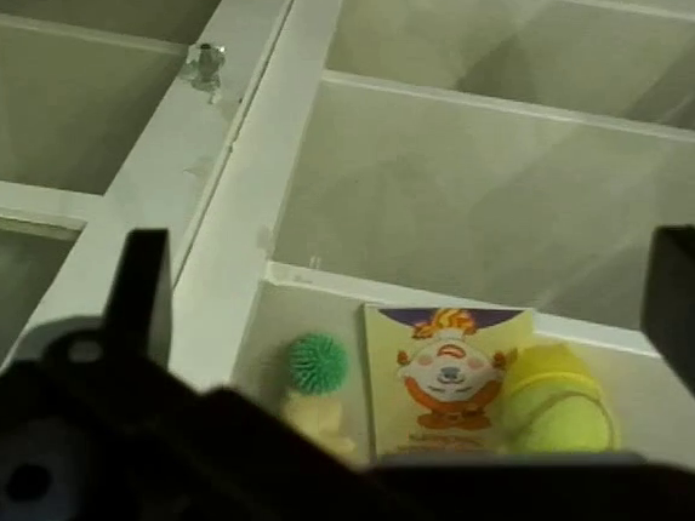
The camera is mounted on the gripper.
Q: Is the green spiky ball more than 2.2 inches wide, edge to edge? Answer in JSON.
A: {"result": false}
